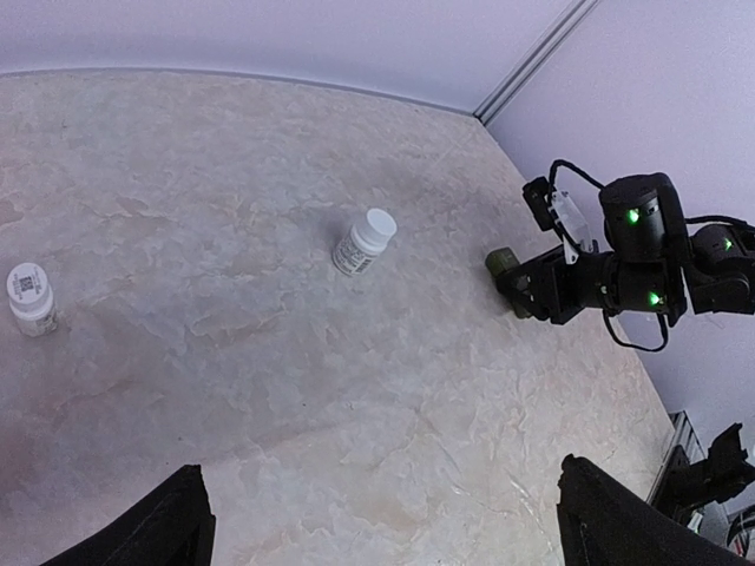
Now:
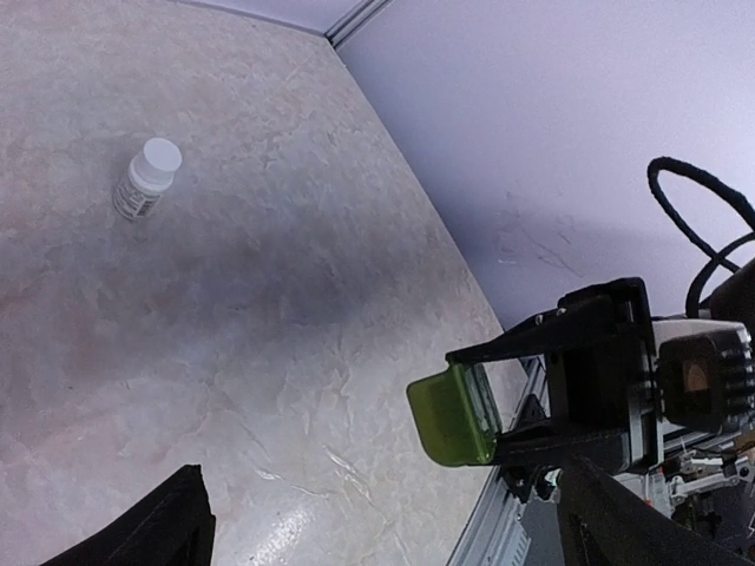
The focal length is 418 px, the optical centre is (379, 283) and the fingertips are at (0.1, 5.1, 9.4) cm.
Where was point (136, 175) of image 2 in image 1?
[359, 237]
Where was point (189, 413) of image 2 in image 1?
[399, 433]
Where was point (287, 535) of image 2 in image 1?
[470, 545]
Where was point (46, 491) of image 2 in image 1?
[274, 485]
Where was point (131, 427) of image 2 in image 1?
[352, 440]
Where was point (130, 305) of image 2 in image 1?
[352, 343]
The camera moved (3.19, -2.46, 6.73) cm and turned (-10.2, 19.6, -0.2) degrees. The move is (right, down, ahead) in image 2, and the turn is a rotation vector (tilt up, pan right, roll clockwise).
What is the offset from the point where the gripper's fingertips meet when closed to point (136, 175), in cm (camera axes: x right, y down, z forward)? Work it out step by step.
In image 1: (359, 237)
Lens distortion: too large to triangulate
Estimated depth ≈ 23.5 cm
Right of the camera ≈ -15.9 cm
Down from the camera ≈ -7.1 cm
From the fingertips = (right, down, depth) − fingertips = (-15.9, -7.1, 23.5) − (0.1, 5.1, 9.4) = (-16.0, -12.2, 14.1) cm
Between the fingers? no
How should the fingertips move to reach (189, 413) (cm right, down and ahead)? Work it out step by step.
In image 1: (399, 433)
Lens distortion: too large to triangulate
Estimated depth ≈ 24.2 cm
Right of the camera ≈ -12.3 cm
Down from the camera ≈ 8.4 cm
From the fingertips = (right, down, depth) − fingertips = (-12.3, 8.4, 24.2) − (0.1, 5.1, 9.4) = (-12.4, 3.3, 14.8) cm
Between the fingers? no
